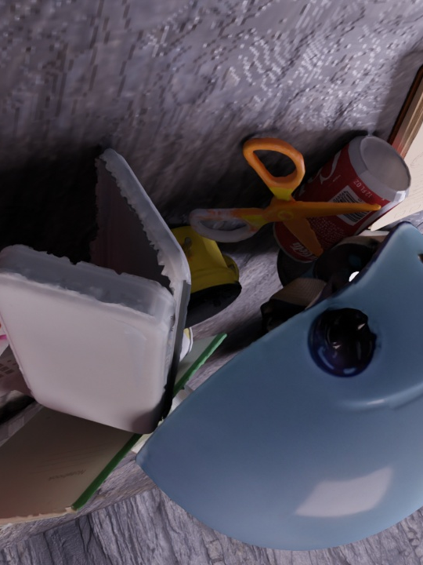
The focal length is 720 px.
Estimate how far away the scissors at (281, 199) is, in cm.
47.1
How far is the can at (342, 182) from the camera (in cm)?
50.9
